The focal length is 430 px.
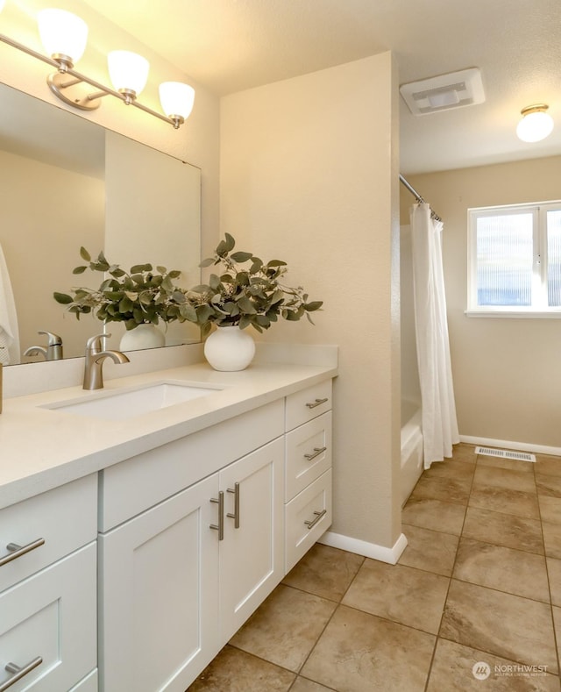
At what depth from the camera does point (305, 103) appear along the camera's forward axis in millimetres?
1997

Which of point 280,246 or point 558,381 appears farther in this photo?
point 558,381

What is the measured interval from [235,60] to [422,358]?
198 cm

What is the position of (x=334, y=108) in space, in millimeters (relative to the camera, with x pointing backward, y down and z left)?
(-1929, -1056, -240)

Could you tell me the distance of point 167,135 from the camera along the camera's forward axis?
6.15 ft

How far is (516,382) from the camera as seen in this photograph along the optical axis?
131 inches

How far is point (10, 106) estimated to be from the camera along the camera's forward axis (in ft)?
4.22

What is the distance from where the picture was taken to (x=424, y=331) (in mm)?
2812

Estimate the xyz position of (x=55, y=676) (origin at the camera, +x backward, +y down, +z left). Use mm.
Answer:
(-766, 583, 397)

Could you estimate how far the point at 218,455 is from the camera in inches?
46.5

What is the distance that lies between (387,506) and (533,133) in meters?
2.06

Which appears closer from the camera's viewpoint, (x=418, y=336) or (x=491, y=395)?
(x=418, y=336)

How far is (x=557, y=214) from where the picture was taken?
318cm

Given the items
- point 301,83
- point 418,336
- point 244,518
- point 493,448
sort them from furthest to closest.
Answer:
point 493,448 → point 418,336 → point 301,83 → point 244,518

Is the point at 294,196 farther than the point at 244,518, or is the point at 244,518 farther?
the point at 294,196

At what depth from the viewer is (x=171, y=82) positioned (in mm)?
1785

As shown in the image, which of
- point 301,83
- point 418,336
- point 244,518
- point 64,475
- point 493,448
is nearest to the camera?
point 64,475

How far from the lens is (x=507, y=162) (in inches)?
128

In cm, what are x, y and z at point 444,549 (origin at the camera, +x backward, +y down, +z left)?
(-199, 93, -75)

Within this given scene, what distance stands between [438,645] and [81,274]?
1.71 metres

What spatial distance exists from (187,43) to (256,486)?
67.7 inches

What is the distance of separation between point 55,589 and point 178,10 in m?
1.81

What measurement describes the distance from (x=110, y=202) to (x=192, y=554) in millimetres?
1247
